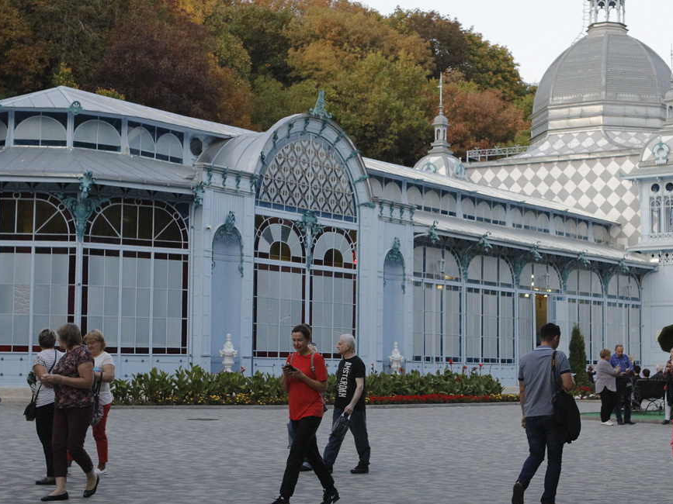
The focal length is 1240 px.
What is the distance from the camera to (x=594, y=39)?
208ft

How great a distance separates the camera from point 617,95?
61.3 meters

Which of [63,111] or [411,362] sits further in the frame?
[411,362]

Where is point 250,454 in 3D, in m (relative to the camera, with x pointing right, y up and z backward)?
(-1.22, -2.90, -17.86)

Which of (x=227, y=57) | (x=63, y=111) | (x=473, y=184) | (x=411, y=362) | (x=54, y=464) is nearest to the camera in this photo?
(x=54, y=464)

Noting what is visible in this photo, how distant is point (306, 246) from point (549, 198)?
2537 centimetres

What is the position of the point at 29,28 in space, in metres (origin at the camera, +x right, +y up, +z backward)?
(-12.18, 8.93, -50.50)

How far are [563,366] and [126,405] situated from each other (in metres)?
19.3

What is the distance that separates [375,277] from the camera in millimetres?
39021

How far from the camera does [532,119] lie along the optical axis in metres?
66.1

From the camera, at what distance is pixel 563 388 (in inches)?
481

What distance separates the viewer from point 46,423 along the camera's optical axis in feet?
44.6

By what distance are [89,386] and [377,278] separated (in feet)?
87.4

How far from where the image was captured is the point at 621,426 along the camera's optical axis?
1047 inches

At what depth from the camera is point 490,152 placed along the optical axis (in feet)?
212

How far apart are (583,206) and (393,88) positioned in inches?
657

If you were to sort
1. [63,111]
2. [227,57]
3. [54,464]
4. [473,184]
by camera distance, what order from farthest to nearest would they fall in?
[227,57] > [473,184] > [63,111] > [54,464]

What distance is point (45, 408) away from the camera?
44.5 ft

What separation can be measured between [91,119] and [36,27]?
18.7 m

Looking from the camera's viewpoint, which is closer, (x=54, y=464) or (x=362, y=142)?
(x=54, y=464)

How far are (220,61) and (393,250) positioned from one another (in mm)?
27219

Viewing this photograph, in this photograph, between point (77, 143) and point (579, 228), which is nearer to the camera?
point (77, 143)

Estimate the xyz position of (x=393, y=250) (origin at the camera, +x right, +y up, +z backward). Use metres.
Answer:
(1.84, 0.04, -40.13)
